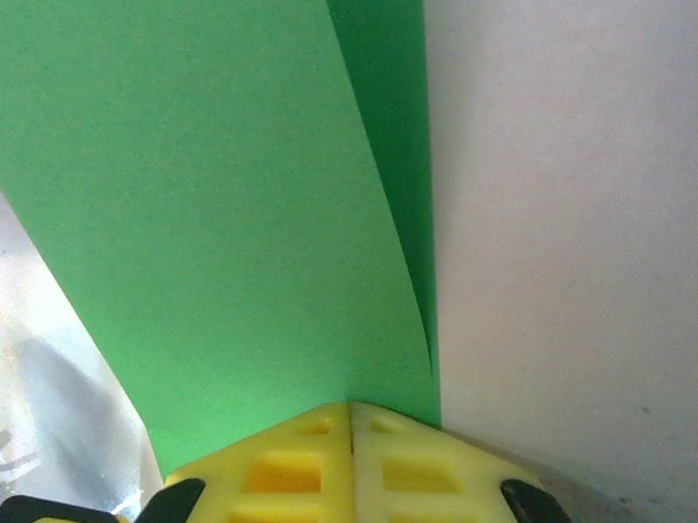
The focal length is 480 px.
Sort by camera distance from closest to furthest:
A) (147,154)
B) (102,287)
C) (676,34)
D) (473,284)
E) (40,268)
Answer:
(676,34)
(473,284)
(147,154)
(102,287)
(40,268)

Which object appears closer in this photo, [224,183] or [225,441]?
[224,183]

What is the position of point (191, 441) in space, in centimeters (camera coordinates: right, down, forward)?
(-4.4, 5.1, 13.5)

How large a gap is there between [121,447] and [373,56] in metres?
0.168

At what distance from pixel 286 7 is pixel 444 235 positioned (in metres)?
0.039

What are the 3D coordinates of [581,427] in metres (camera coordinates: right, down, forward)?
(0.032, 0.023, 0.066)

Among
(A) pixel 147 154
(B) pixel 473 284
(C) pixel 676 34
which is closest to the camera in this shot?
(C) pixel 676 34

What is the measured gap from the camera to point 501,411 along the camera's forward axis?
0.238ft

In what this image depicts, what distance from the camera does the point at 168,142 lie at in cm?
8.8

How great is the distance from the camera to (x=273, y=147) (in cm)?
7.9

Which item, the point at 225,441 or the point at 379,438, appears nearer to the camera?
the point at 379,438

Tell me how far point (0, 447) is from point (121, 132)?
30.7cm

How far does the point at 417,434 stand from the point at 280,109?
0.056m

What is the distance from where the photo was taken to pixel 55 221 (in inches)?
4.48

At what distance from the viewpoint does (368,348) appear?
8.4 cm

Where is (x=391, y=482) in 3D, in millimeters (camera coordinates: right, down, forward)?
(6, 33, 73)

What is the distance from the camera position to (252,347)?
0.102m

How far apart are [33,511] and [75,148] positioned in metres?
0.142

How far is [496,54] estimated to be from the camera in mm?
59

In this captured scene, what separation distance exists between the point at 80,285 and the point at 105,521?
10.6 centimetres

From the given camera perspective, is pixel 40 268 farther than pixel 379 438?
Yes

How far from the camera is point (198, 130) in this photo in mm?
84

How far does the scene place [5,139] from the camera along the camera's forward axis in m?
0.107
